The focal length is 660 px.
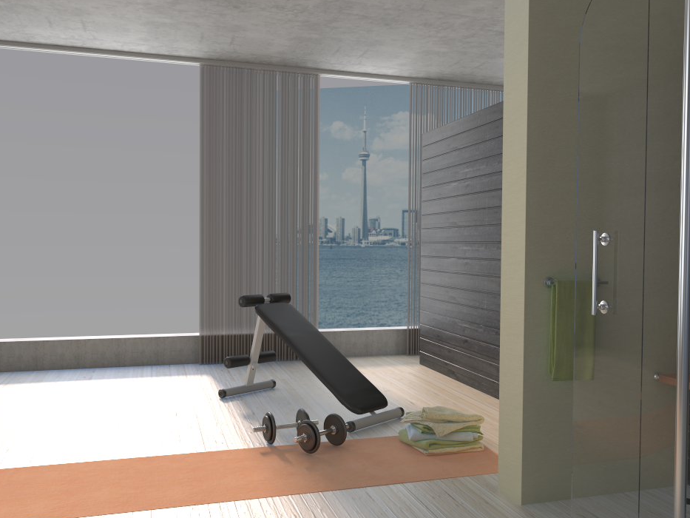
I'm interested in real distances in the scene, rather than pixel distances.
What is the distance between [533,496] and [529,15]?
2.04 metres

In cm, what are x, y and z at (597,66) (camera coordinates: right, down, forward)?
(91, -69, 235)

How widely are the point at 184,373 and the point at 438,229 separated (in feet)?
8.26

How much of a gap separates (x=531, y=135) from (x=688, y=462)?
141cm

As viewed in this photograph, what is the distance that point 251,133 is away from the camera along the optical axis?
20.0 ft

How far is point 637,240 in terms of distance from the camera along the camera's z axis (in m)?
2.15

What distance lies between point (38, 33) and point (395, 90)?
31.5 m

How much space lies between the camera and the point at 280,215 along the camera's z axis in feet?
20.3

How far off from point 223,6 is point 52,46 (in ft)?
6.17

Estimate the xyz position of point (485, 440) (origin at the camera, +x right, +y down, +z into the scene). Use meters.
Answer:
(0.80, 1.03, 3.71)

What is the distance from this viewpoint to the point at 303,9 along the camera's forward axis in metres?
4.66

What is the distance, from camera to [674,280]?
6.55 ft

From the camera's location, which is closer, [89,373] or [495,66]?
[89,373]

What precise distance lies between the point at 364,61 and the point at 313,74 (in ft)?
1.89

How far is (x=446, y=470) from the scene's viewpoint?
3213 millimetres

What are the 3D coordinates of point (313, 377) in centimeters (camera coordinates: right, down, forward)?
(-27, 99, 550)

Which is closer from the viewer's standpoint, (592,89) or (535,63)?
(592,89)

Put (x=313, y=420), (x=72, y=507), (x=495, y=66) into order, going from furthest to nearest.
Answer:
(x=495, y=66) > (x=313, y=420) > (x=72, y=507)

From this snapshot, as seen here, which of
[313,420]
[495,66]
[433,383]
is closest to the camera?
[313,420]

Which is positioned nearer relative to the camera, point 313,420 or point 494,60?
point 313,420

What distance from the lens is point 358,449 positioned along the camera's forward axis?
3.54 m

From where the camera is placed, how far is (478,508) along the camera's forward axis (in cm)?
275

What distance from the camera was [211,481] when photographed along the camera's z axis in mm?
3057
